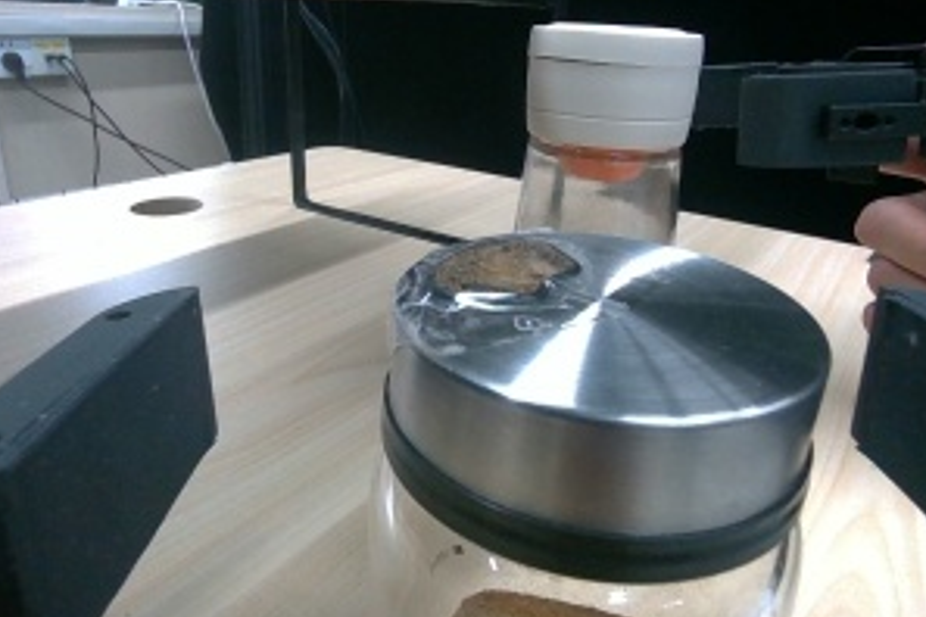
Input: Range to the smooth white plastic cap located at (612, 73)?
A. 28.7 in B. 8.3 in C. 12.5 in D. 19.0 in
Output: B
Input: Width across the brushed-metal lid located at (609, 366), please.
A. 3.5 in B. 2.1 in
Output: B
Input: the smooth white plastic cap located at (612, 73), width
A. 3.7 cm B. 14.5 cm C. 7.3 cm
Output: A
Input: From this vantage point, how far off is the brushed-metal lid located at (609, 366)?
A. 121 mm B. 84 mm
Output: B
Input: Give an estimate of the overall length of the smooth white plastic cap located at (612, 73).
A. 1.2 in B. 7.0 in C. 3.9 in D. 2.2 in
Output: D
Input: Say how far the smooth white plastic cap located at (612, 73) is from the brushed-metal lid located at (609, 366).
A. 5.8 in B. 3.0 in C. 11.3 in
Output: A
